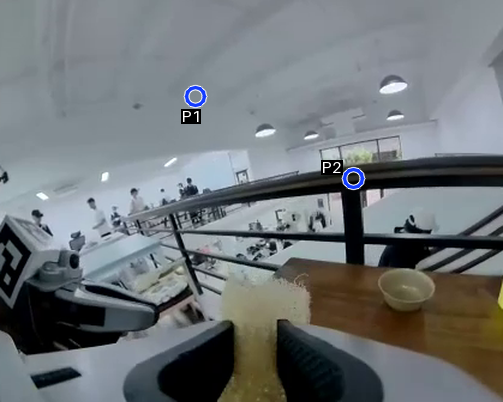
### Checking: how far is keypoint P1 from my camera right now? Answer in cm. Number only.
413.9

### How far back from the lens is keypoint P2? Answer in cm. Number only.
50.6

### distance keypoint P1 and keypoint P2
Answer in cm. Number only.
471.5

